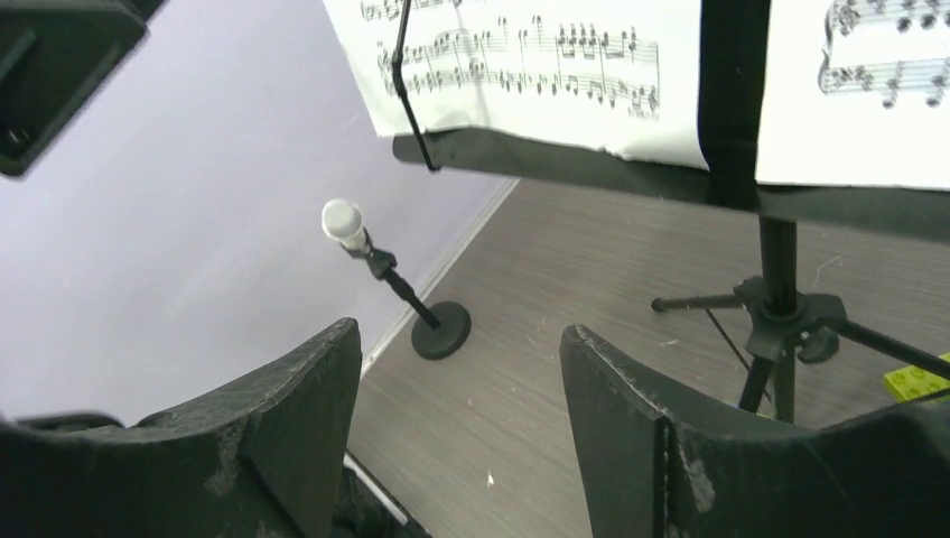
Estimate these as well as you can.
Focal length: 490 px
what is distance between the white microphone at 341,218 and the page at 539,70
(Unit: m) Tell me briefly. It's about 0.399 metres.
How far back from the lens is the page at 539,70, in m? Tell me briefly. Close to 0.223 metres.
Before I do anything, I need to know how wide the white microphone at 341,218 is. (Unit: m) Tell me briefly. It measures about 0.047 metres.
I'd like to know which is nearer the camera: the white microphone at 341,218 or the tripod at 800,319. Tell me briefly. The tripod is closer to the camera.
